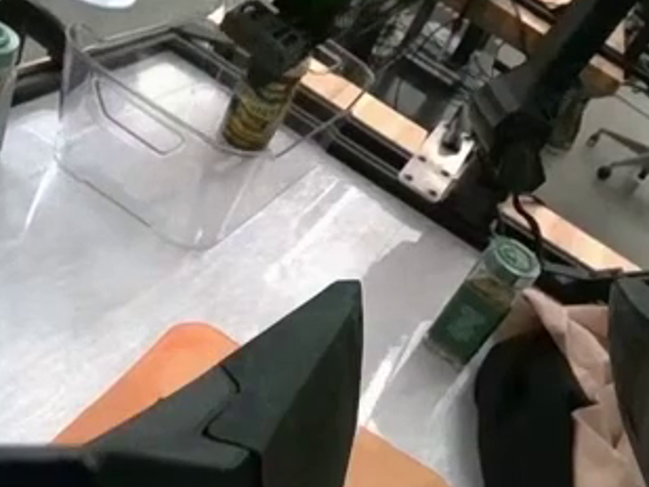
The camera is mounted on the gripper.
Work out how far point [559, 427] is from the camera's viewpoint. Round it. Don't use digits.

forty-eight centimetres

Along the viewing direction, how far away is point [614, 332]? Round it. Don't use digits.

ten centimetres

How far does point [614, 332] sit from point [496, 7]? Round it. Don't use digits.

one hundred sixty-two centimetres

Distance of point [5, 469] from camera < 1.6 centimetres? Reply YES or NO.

NO

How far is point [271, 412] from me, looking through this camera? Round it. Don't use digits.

seven centimetres

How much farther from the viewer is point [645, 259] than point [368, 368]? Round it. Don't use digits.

two hundred twenty-seven centimetres

